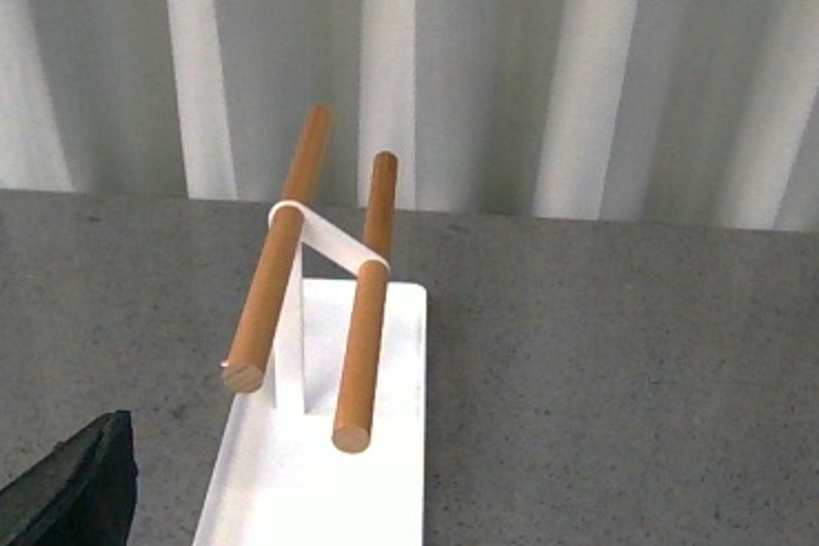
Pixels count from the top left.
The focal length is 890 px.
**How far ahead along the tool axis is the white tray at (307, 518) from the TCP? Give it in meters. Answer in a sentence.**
The gripper's remaining advance to be level with the white tray at (307, 518) is 0.238 meters.

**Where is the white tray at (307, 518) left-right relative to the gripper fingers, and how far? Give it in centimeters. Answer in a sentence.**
In the left-right direction, the white tray at (307, 518) is displaced from the claw by 5.7 centimeters to the left.

